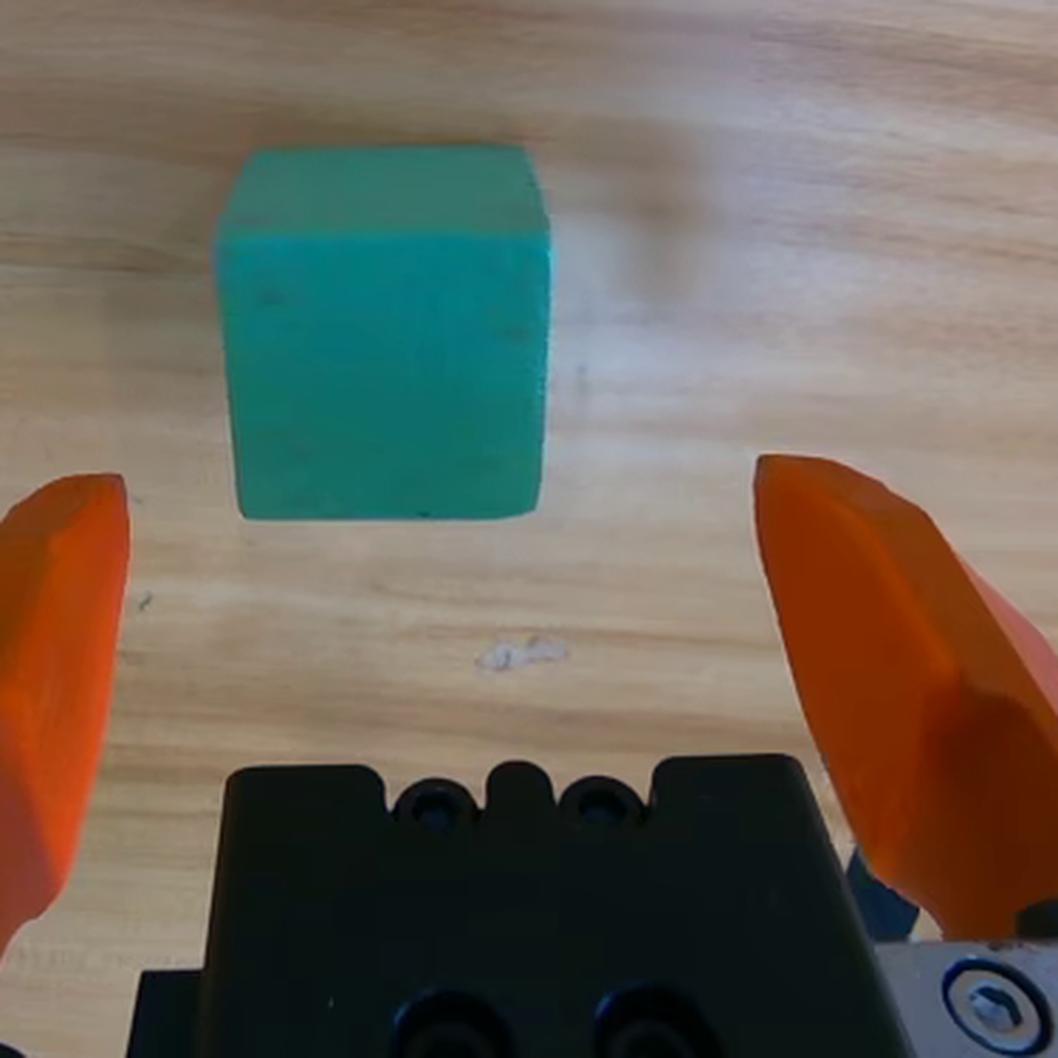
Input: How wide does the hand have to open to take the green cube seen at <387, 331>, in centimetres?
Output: 4.0
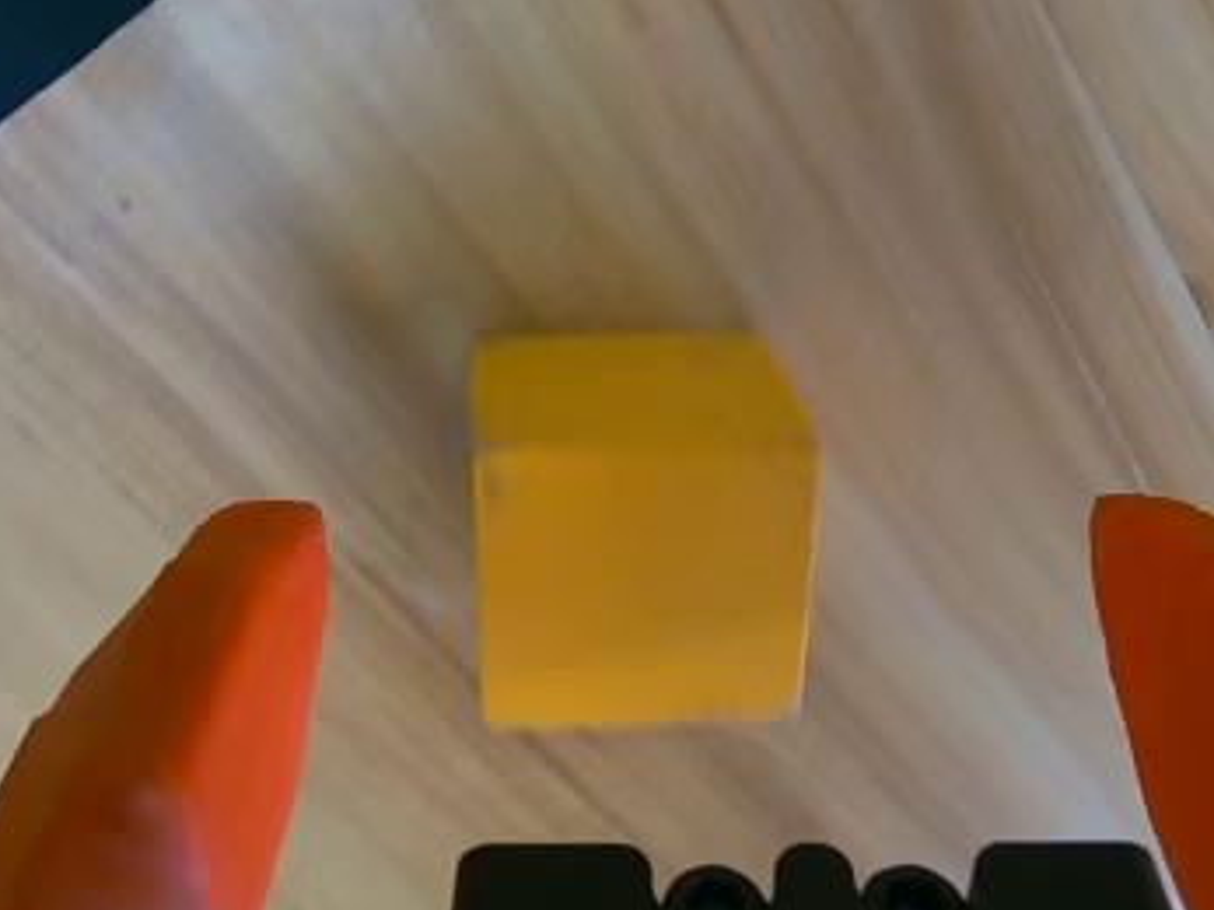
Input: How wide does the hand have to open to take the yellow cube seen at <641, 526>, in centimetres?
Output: 4.0
